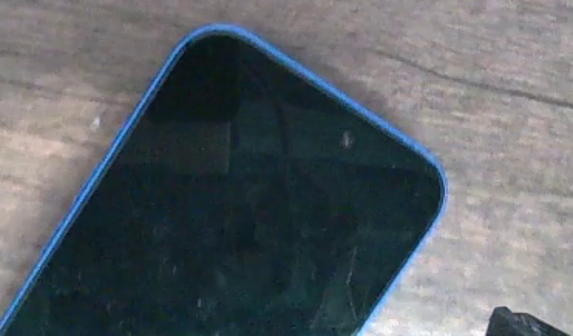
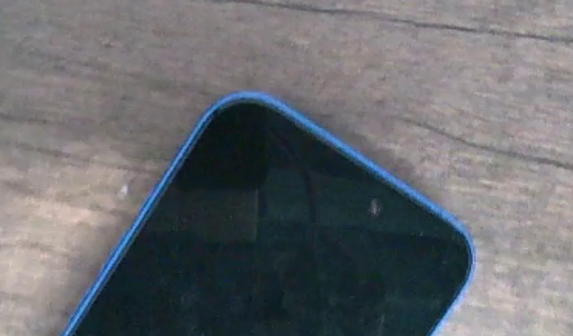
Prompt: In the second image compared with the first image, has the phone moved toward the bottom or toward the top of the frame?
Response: toward the bottom

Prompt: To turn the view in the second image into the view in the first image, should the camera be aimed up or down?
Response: down

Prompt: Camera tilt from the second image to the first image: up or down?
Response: down

